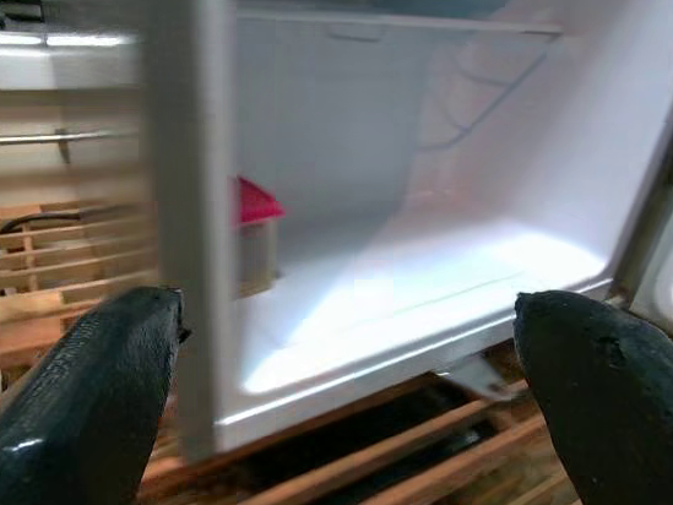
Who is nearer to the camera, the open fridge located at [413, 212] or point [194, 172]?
That would be point [194, 172].
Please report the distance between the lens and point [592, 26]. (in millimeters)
I'd estimate 399 millimeters.
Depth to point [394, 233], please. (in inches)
Maybe 17.2 inches.
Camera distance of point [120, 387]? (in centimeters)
Point [120, 387] sits about 6.8 centimeters away.
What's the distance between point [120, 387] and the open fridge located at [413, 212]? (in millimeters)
Roughly 432 millimeters.
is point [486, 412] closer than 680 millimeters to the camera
Yes.
